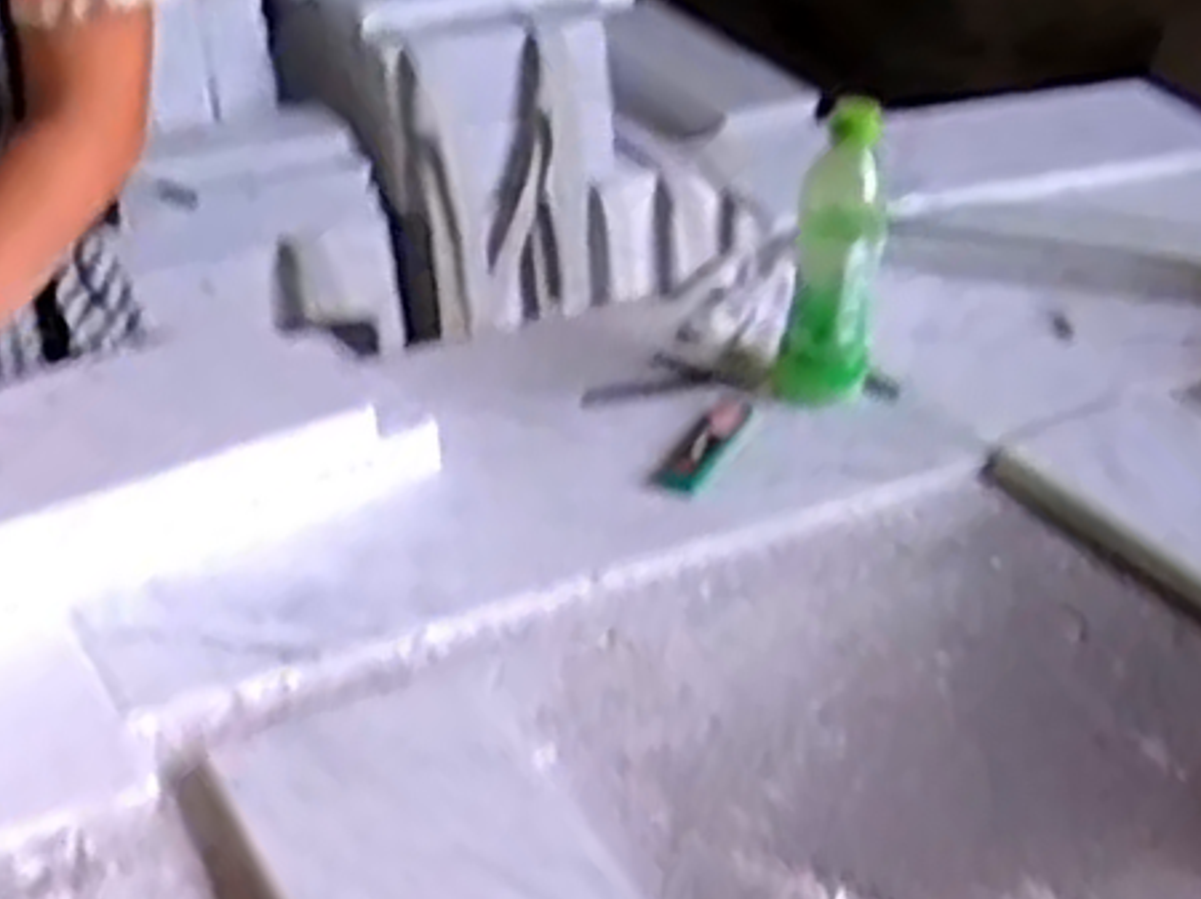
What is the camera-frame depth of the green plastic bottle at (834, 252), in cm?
119.3
